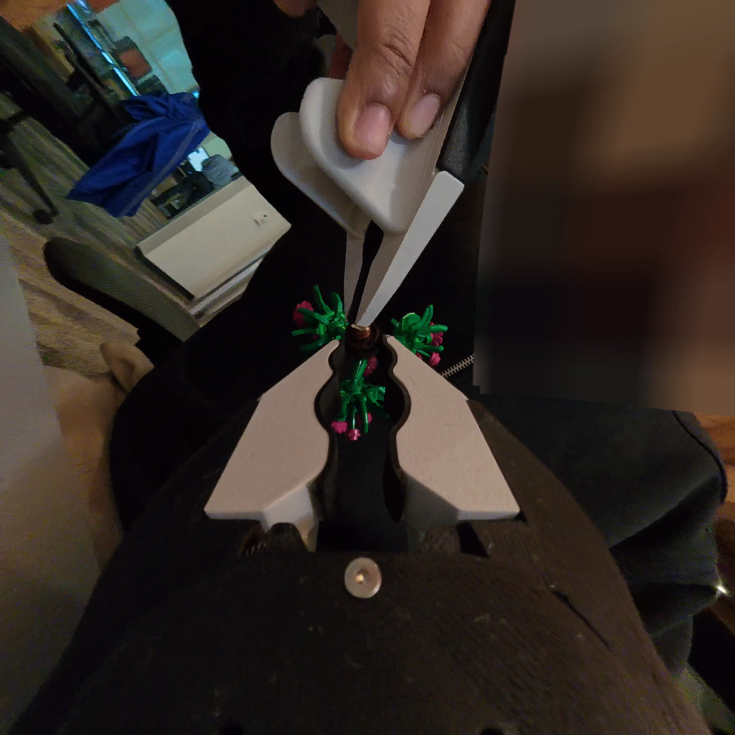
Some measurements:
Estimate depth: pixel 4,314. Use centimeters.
15 centimeters or so.
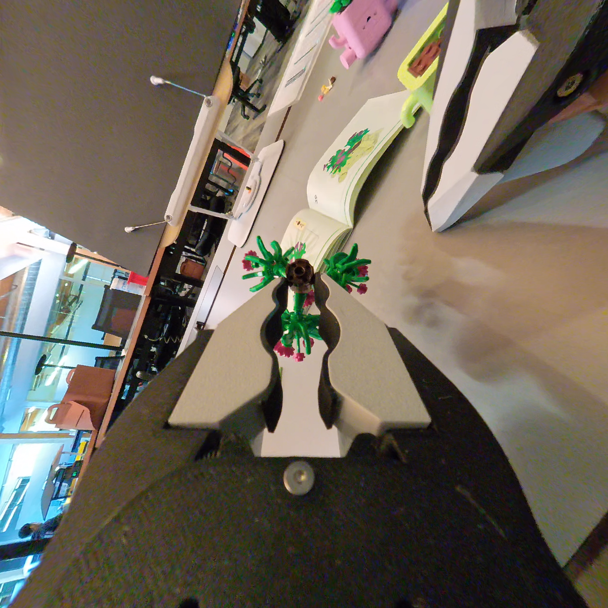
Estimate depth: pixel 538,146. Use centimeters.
11 centimeters or so.
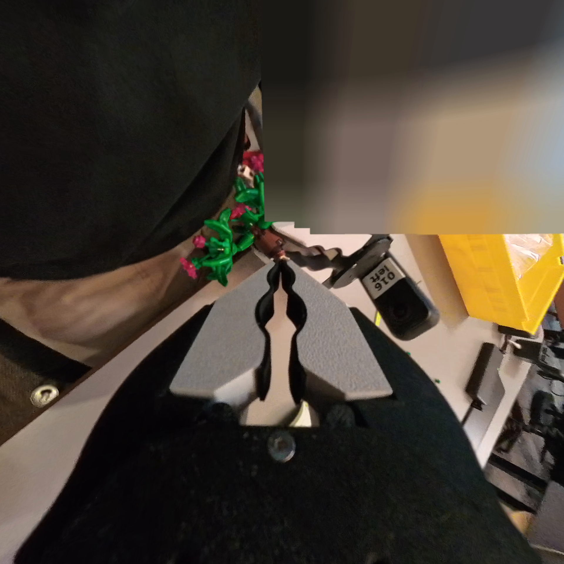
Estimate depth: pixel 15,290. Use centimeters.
24 centimeters or so.
